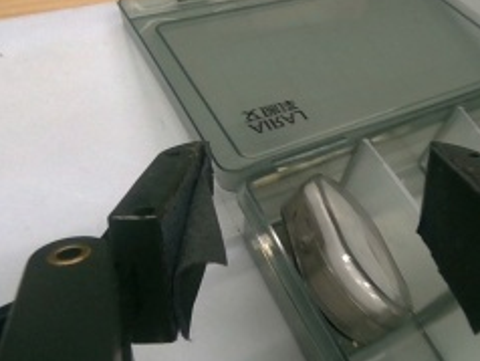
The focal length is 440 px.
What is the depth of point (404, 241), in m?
0.16
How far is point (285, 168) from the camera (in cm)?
15.3
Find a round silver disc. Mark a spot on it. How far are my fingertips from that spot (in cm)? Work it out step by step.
Where the fingertips would meet: pixel (316, 185), depth ≈ 10.8 cm
Round silver disc: pixel (347, 259), depth ≈ 13.2 cm
Ahead = object depth - fingertip depth = 13.2 - 10.8 = 2.4 cm
Right of the fingertips ≈ 1.1 cm
Down from the fingertips ≈ 2.1 cm
Distance = √(ahead² + right² + down²) = √(2.4² + 1.1² + 2.1²) = 3.4 cm
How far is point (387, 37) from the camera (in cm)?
25.9
